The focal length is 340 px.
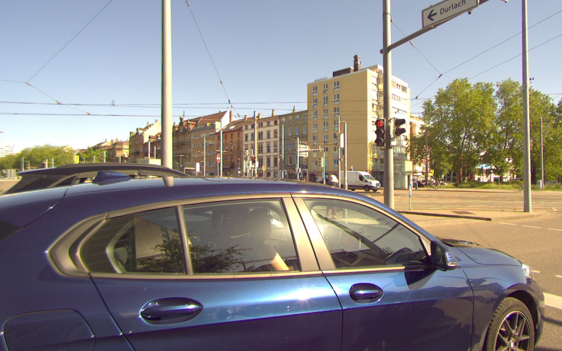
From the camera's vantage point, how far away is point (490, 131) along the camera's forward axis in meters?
59.6

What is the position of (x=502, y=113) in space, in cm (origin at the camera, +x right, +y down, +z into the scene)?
(3928, -1060, 5850)

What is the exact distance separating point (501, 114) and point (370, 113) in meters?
23.6

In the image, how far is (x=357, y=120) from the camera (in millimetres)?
68452

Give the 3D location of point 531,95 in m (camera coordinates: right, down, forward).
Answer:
(47.59, -14.50, 62.33)

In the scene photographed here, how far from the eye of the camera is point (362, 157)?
67604mm

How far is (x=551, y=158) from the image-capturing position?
60.9 m

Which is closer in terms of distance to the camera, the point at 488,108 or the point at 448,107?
the point at 488,108

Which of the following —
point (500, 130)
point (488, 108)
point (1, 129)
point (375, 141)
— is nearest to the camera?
point (375, 141)

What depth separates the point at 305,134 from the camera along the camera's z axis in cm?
7810

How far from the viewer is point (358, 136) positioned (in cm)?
6817

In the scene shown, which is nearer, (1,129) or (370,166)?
(1,129)

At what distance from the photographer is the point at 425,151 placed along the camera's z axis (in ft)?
208

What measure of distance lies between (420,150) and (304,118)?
27111 millimetres

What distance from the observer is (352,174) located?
42178 millimetres

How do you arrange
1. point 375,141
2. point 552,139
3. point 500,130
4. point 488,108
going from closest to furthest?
1. point 375,141
2. point 488,108
3. point 552,139
4. point 500,130

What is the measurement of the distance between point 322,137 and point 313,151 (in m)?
3.94

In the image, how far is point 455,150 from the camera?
207 feet

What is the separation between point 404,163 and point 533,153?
98.8ft

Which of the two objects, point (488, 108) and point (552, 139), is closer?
point (488, 108)

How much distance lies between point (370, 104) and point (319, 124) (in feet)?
40.4

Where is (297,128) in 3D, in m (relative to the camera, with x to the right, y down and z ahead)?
(4.06, -10.64, 79.83)

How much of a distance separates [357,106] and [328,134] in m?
8.71
